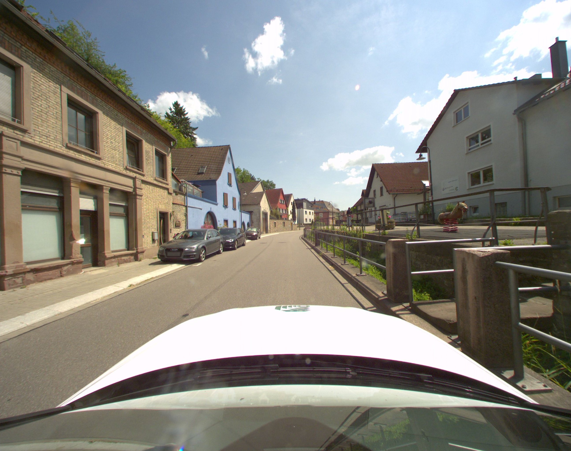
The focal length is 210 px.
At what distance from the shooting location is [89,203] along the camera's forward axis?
26.5ft

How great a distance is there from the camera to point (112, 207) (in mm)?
9172

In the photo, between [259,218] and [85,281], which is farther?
[259,218]

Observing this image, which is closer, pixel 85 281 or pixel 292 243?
pixel 85 281

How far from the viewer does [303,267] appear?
308 inches

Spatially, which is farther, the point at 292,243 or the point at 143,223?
the point at 292,243

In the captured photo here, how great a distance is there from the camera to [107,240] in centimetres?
846

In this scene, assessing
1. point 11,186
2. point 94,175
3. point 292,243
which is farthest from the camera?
point 292,243

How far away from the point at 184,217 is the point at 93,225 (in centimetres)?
750

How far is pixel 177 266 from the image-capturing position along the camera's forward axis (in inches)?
332

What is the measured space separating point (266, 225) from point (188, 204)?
26.9 meters

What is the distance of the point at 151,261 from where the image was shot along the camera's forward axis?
9845 millimetres

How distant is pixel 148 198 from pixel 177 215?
3.77m

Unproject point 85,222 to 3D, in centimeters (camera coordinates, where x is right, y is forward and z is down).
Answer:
(-792, 831, -9)

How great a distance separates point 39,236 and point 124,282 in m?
3.31

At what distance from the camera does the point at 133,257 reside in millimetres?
9858

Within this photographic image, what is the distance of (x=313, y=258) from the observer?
1006 cm

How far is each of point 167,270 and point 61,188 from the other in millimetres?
4253

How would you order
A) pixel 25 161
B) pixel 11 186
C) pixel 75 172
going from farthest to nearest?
1. pixel 75 172
2. pixel 25 161
3. pixel 11 186

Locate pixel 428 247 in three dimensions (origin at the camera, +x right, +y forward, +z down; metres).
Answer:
(3.24, 4.98, 0.54)

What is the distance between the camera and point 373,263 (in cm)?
498

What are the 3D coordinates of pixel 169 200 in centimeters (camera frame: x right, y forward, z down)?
(-732, 1308, -140)

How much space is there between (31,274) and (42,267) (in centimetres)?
26
